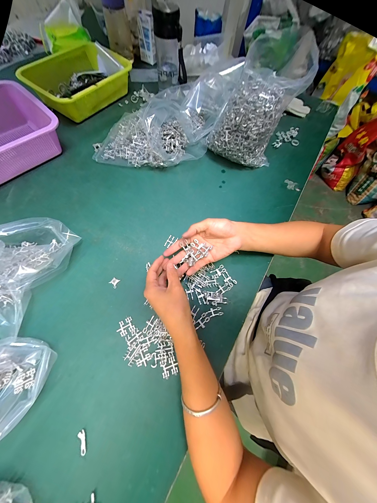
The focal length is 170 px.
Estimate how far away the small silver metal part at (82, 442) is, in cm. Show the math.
Edges: (81, 429), (83, 456)
Physical span ≈ 3.9 cm
Span in pixels = sqrt((83 - 81)^2 + (456 - 429)^2) = 27 px
Distance from the camera = focal length * physical span / span in pixels = 170 * 3.9 / 27 = 24.6 cm
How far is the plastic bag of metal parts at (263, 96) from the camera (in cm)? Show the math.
Edges: (301, 27), (237, 164)
Physical span ≈ 35.5 cm
Span in pixels = sqrt((301 - 237)^2 + (164 - 27)^2) = 151 px
Distance from the camera = focal length * physical span / span in pixels = 170 * 35.5 / 151 = 40.0 cm
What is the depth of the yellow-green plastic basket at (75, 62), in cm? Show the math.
Edges: (39, 98), (131, 61)
Physical span ≈ 29.5 cm
Span in pixels = sqrt((131 - 39)^2 + (98 - 61)^2) = 99 px
Distance from the camera = focal length * physical span / span in pixels = 170 * 29.5 / 99 = 50.7 cm
